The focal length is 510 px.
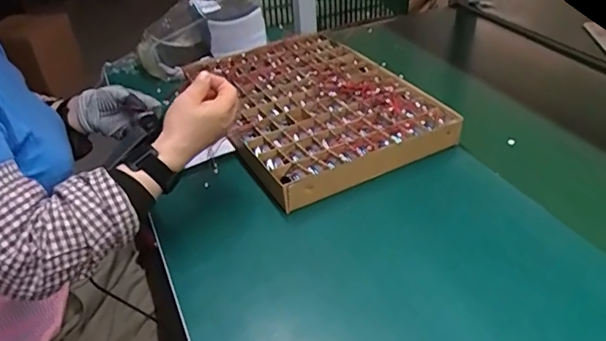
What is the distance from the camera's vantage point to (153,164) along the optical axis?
1.883ft

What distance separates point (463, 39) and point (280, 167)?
2.837 feet

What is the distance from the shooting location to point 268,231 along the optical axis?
626 mm

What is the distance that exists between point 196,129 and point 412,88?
0.389 metres

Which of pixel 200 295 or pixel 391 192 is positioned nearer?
pixel 200 295

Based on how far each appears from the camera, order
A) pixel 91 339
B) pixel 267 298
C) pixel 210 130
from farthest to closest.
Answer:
pixel 91 339 > pixel 210 130 > pixel 267 298

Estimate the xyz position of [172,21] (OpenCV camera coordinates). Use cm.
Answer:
(-25.4, -29.0, 98.3)

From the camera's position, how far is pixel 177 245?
0.606 m

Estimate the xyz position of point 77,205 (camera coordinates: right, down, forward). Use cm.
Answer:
(-23.2, 3.6, 51.9)

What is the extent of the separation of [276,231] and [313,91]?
29.7 centimetres

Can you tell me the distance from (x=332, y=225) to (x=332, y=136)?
0.153 m

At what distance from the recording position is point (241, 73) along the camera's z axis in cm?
91.6

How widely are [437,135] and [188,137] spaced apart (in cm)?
34.6

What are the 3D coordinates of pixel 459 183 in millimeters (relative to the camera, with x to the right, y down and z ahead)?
(204, 17, 656)

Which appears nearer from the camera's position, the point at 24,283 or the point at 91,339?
the point at 24,283

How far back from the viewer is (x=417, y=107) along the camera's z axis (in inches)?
30.05

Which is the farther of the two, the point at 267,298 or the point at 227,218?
the point at 227,218

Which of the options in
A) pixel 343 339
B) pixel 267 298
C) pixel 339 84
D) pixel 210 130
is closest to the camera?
pixel 343 339

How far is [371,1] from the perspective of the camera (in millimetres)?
1851

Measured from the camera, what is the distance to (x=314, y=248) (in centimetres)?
59.4

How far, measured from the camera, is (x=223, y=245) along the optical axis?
0.605m

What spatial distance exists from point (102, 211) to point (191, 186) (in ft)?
0.589

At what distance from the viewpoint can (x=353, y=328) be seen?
0.501 meters
